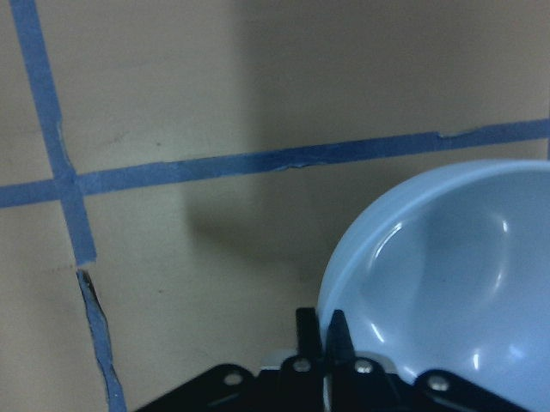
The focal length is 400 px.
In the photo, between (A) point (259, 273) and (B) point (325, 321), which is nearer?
(B) point (325, 321)

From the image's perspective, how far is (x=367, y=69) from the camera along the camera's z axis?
18.9cm

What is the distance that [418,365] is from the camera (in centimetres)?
19.8

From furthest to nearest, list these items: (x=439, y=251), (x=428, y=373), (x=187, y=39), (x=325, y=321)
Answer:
(x=439, y=251) → (x=187, y=39) → (x=325, y=321) → (x=428, y=373)

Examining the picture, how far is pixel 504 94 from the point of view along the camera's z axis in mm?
199

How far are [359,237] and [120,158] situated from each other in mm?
116

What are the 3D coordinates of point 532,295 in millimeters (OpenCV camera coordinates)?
(120, 41, 187)

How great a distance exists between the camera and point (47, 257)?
7.59 inches

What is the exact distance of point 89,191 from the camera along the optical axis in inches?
7.40

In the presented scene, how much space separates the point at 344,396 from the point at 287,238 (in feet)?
0.341

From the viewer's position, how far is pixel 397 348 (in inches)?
7.90

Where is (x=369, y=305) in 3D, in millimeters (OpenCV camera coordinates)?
(47, 49, 200)

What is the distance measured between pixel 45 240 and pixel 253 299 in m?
0.106

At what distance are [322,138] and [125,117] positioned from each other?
0.093m

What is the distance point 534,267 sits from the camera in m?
0.186

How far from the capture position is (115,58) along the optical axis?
17.6cm

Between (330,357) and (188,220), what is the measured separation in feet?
0.324

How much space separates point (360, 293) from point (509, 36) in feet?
0.474

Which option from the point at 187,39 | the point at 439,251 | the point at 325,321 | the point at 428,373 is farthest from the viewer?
the point at 439,251

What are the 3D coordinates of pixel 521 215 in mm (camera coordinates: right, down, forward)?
(112, 4, 182)

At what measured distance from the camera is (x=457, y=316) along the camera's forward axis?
0.201 m

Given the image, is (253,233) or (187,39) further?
(253,233)

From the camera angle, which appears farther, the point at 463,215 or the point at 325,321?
the point at 463,215
